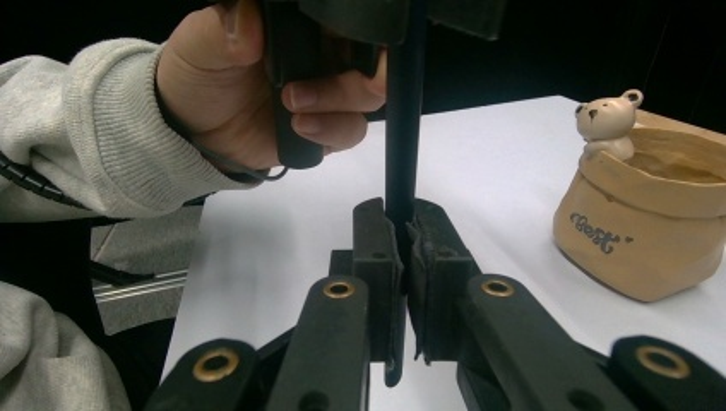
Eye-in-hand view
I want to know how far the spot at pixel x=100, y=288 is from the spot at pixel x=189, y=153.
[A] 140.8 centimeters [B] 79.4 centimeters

[A]

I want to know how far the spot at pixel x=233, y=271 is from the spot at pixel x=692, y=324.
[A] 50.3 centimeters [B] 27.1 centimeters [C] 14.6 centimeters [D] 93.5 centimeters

[B]

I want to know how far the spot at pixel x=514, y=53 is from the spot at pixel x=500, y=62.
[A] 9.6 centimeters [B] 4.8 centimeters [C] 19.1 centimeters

[B]

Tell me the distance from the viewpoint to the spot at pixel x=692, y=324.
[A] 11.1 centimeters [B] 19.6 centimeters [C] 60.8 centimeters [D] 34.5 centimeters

[B]

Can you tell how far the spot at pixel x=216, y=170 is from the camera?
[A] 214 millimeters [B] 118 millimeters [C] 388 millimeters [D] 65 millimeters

[A]

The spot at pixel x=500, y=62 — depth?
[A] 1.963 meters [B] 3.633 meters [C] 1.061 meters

[C]

